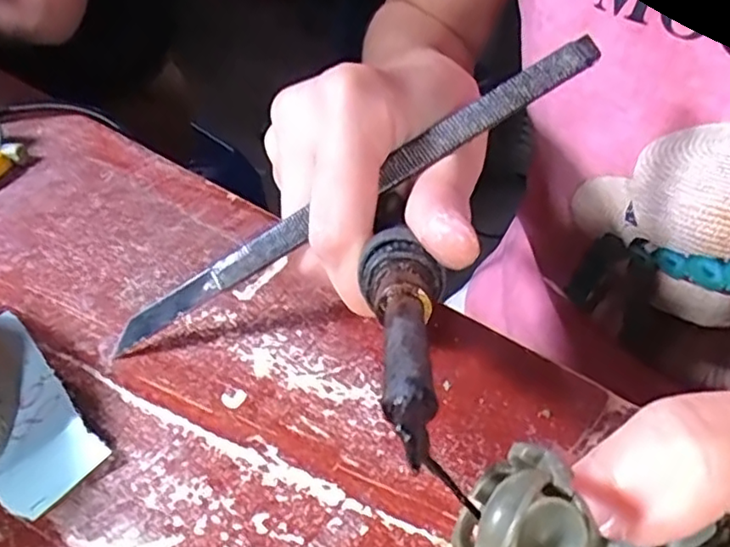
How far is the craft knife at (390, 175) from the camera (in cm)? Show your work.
Edges: (120, 338), (596, 43)
Real size across the view ≈ 16.6 cm
Size in pixels = √((596 - 120)² + (338 - 43)²) = 560 px
Focal length ≈ 630 px
Depth = focal length × real size / size in pixels = 630 × 16.6 / 560 = 18.7 cm
